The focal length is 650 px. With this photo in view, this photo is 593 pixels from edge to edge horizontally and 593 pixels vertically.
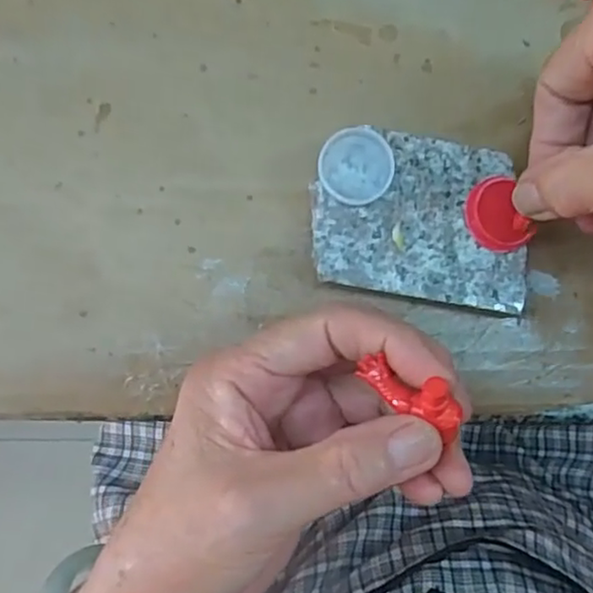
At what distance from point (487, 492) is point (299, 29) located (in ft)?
0.861

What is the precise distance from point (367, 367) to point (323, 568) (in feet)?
0.547

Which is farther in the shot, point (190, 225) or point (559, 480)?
point (559, 480)

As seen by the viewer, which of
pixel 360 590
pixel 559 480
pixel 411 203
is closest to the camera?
pixel 411 203

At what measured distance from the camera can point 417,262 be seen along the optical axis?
242 mm

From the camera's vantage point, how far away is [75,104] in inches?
10.05

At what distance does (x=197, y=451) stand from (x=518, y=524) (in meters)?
0.213

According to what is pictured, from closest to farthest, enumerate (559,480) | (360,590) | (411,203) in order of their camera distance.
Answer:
(411,203) → (360,590) → (559,480)

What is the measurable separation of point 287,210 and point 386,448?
0.371 ft

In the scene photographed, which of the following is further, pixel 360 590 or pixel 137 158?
pixel 360 590

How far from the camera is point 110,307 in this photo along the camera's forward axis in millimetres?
251

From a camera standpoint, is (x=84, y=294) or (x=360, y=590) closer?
(x=84, y=294)

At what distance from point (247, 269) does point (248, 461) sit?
0.294ft

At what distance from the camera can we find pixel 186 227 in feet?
0.837

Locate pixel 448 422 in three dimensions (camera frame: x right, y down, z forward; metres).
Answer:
(0.044, 0.036, 0.183)

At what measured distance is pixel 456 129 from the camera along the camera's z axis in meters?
0.264

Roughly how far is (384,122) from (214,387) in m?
0.133

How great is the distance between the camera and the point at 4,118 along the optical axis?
0.831ft

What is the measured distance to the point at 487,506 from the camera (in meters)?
0.343

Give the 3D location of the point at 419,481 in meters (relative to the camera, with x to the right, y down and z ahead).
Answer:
(0.038, 0.057, 0.194)

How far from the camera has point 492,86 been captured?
0.266 metres

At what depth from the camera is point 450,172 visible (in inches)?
9.60

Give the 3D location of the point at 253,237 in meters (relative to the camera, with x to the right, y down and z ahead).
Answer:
(-0.016, -0.023, 0.257)
